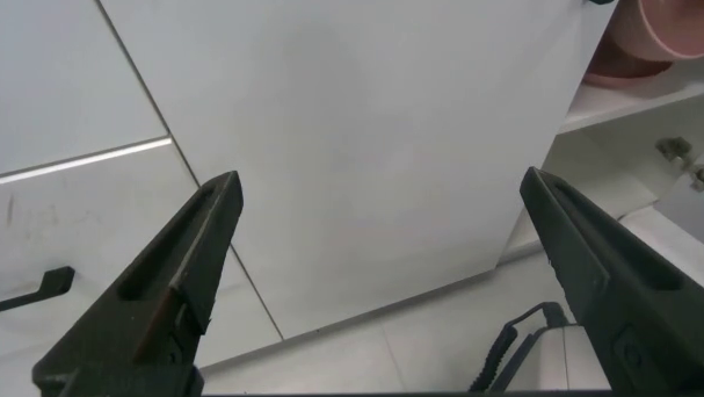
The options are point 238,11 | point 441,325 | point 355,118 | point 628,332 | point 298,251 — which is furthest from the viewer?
point 441,325

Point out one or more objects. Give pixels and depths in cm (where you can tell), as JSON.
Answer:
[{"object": "closed cabinet door", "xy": [369, 160], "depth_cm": 34.9}, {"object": "pink bowl", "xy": [682, 20]}]

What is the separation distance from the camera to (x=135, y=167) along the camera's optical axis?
0.912 ft

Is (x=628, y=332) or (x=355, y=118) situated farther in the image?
(x=355, y=118)

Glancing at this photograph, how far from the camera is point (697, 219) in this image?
67.2 cm

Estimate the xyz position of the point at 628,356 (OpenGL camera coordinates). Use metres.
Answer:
(0.058, -0.033, -0.078)

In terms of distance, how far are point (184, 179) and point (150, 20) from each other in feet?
0.409

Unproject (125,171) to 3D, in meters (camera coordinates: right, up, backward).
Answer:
(-0.164, 0.020, -0.277)

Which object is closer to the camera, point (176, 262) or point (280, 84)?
point (176, 262)

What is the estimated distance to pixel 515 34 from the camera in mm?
292

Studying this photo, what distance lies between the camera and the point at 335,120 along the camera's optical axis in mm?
301

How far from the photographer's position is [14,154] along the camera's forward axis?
0.247m

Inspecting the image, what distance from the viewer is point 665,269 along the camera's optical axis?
0.081 meters

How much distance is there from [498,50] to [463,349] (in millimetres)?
565

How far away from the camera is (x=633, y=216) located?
2.657 feet

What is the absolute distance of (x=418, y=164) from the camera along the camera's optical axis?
376 mm

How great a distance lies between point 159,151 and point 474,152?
0.292 m

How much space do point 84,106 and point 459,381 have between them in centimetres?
67.0
